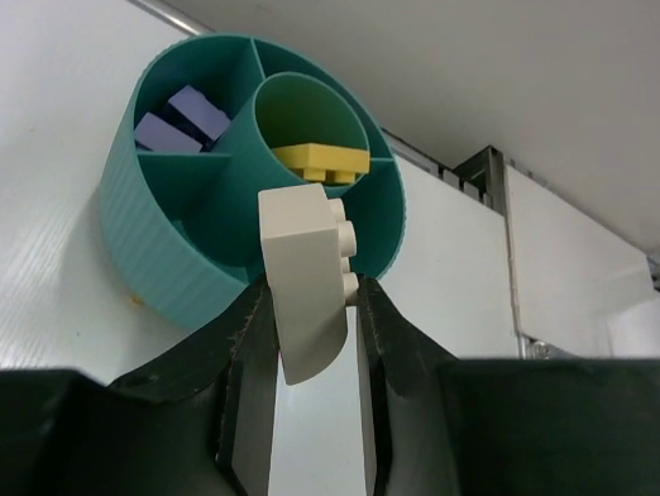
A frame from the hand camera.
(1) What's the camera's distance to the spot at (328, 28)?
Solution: The camera is 0.424 meters from the spot at (328, 28).
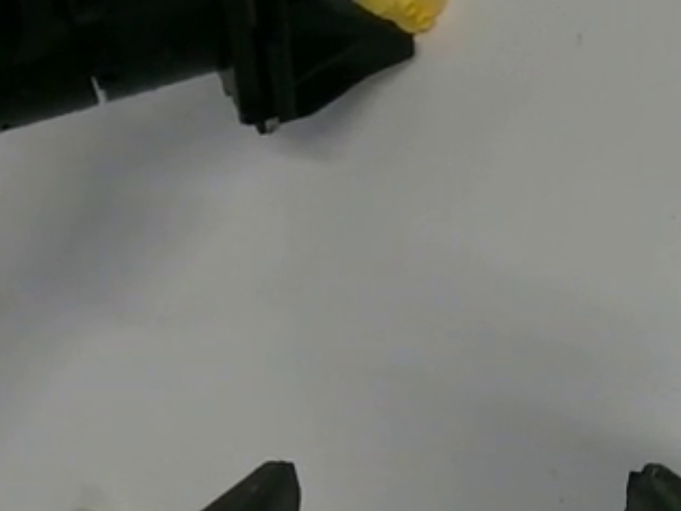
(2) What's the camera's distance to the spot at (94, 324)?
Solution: The camera is 0.547 meters from the spot at (94, 324).
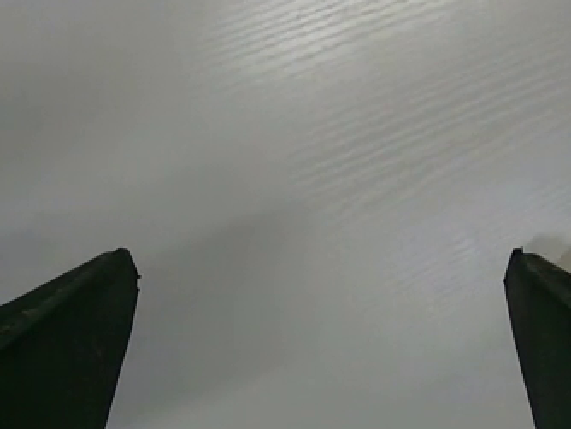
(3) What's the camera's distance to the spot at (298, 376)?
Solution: The camera is 0.289 meters from the spot at (298, 376).
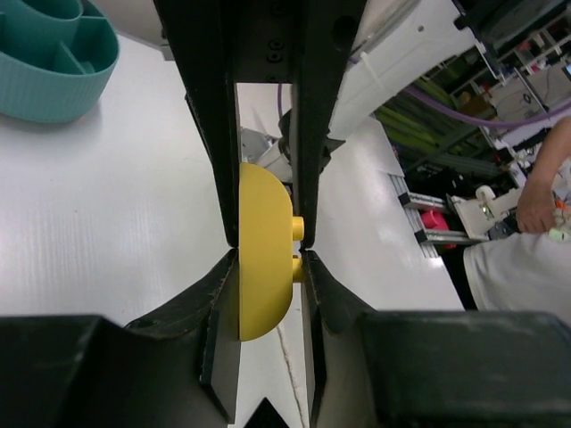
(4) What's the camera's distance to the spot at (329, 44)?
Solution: The camera is 0.108 meters from the spot at (329, 44).
